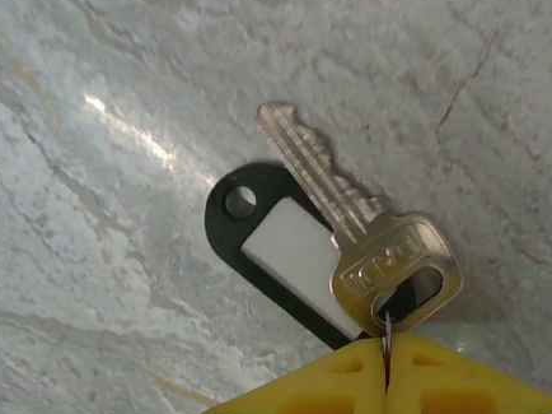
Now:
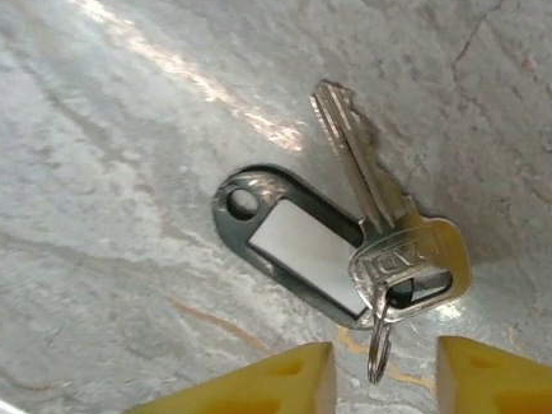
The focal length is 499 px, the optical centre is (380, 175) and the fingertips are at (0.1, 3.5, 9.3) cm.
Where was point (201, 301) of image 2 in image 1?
[186, 376]
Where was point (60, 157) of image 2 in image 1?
[54, 225]
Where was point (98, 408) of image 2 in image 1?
out of view
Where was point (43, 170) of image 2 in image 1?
[37, 238]
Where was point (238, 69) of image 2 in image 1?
[233, 136]
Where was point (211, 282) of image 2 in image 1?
[198, 355]
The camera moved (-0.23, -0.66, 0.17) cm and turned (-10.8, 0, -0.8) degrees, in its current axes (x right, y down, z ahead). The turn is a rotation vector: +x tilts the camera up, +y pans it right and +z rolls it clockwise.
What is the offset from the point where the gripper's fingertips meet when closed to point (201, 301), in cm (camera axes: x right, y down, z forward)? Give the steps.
Same point in image 1: (186, 376)
Lens distortion: small
Corrected for the turn = (186, 376) rotated by (10.8, 0, 0.8) degrees = (195, 271)
Shift in y = 271 - 301 = -30 px
Pixels from centre = 271 - 175 = 96 px
Depth = (focal length * move down - pixels from centre * move ahead) / shift = (499 * (-0.66) - 96 * 0.17) / (-30) = (-329.34 - 16.32) / (-30) = -345.66 / (-30) = 11.5 cm
Right of the camera = (x - centre x) * depth / focal length = (201 - 380) * 11.5 / 499 = -4.1 cm
Down from the camera = (y - centre y) * depth / focal length = (301 - 175) * 11.5 / 499 = 2.9 cm
Offset = (right, down, depth) - fingertips = (-4.1, 2.9, 11.5) - (0.1, 3.5, 9.3) = (-4.2, -0.6, 2.2) cm
Between the fingers? no
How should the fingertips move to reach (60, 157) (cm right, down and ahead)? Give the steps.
Same point in image 1: (54, 225)
Lens distortion: small
Corrected for the turn = (54, 225) rotated by (10.8, 0, 0.8) degrees = (54, 126)
Shift in y = 126 - 157 = -31 px
Pixels from centre = 126 - 175 = -49 px
Depth = (focal length * move down - pixels from centre * move ahead) / shift = (499 * (-0.66) - (-49) * 0.17) / (-31) = (-329.34 - (-8.33)) / (-31) = -321.01 / (-31) = 10.4 cm
Right of the camera = (x - centre x) * depth / focal length = (60 - 380) * 10.4 / 499 = -6.7 cm
Down from the camera = (y - centre y) * depth / focal length = (157 - 175) * 10.4 / 499 = -0.4 cm
Offset = (right, down, depth) - fingertips = (-6.7, -0.4, 10.4) - (0.1, 3.5, 9.3) = (-6.8, -3.9, 1.1) cm
Between the fingers? no
